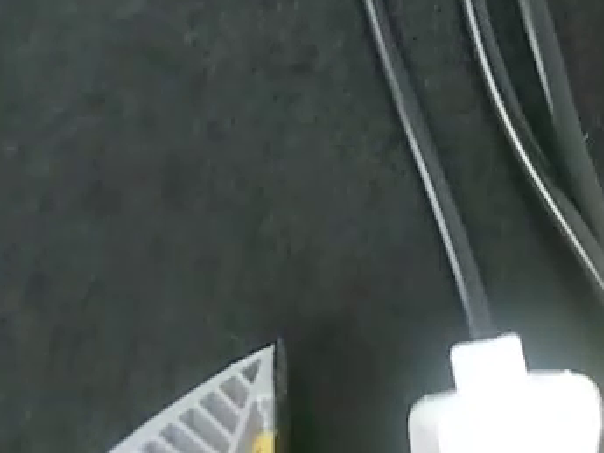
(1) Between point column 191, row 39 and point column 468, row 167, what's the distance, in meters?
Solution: 0.046 m
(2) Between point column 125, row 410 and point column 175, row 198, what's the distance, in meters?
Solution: 0.032 m
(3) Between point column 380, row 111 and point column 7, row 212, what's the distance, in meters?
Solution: 0.057 m
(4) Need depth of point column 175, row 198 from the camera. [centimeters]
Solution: 12.0 cm
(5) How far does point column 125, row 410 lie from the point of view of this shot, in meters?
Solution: 0.119 m
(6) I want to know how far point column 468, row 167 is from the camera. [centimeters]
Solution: 12.4 cm
